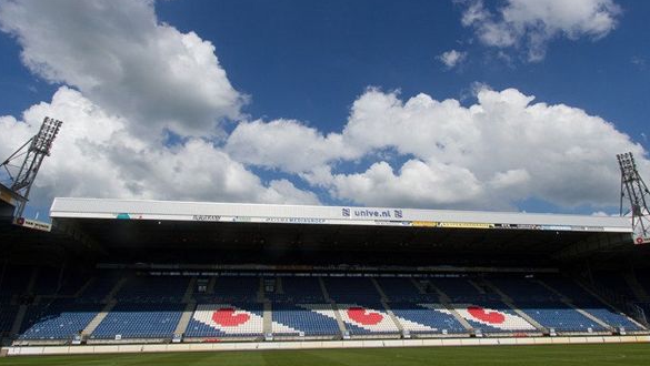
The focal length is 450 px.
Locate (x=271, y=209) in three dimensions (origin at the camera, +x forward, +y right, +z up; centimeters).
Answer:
(3624, -426, -215)

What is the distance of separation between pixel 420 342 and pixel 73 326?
90.3 ft

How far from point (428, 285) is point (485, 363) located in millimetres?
31677

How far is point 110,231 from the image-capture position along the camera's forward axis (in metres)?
39.7

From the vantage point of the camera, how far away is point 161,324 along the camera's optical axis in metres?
37.7

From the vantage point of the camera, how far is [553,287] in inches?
1929

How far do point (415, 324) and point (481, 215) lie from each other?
1140cm

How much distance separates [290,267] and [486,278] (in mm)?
22147

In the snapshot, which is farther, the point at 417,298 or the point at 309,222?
the point at 417,298

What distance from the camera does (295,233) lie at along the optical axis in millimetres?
41950

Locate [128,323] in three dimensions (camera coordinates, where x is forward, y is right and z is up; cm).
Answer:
(3734, -1619, -1164)

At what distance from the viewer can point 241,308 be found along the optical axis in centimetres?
4132

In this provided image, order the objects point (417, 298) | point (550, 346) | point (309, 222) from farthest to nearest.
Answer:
point (417, 298) → point (309, 222) → point (550, 346)

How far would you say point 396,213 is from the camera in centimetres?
3756

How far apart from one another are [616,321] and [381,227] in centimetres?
2468

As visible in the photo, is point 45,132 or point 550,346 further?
point 45,132

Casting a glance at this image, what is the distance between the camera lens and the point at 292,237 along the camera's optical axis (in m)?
43.5

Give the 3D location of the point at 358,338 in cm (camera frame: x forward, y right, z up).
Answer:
(3671, 277, -1292)

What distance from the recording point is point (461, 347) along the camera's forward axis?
29.6m

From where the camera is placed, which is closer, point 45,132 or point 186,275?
point 45,132

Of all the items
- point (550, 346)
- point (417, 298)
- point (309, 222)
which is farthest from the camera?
point (417, 298)

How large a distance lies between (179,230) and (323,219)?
1326 cm

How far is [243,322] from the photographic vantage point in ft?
127
